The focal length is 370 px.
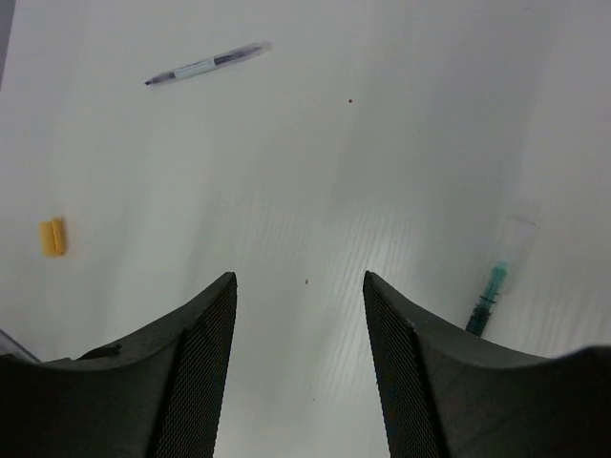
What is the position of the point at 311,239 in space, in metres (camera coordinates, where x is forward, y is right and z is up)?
(0.279, 0.006, -0.008)

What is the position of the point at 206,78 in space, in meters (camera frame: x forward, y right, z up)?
(0.337, -0.088, 0.137)

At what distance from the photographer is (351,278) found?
263 millimetres

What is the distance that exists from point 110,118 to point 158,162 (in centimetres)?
9.5

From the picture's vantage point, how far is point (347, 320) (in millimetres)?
264

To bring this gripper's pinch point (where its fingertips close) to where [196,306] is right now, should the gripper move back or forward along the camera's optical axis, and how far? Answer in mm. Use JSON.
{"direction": "back", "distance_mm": 41}

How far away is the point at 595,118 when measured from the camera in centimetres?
20.2

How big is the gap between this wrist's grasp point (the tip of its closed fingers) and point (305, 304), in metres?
0.14

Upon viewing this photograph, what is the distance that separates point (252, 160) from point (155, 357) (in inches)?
9.86

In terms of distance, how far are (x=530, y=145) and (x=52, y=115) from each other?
0.51 metres

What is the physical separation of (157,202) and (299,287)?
17.3 cm

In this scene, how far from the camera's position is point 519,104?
21.9 cm

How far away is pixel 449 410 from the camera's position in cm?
6.2

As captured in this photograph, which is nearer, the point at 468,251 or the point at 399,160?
the point at 468,251

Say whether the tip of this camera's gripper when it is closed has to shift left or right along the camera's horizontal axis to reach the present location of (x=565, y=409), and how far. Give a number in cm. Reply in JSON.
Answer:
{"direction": "right", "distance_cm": 3.0}

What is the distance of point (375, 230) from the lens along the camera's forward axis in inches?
10.12

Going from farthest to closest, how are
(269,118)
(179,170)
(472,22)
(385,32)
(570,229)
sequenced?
(179,170), (269,118), (385,32), (472,22), (570,229)

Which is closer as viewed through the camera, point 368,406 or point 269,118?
point 368,406

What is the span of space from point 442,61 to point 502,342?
0.18m

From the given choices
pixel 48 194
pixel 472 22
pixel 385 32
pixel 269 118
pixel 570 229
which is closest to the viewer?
pixel 570 229

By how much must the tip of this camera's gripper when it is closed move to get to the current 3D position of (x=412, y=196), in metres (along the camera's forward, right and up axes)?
(0.097, 0.074, 0.043)

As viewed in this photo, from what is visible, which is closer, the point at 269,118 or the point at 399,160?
the point at 399,160

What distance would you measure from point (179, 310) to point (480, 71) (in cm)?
22.7

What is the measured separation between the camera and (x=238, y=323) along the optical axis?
308mm

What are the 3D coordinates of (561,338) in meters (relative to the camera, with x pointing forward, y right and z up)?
(0.205, 0.143, -0.060)

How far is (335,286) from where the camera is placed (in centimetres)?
26.9

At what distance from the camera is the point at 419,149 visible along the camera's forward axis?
0.25 meters
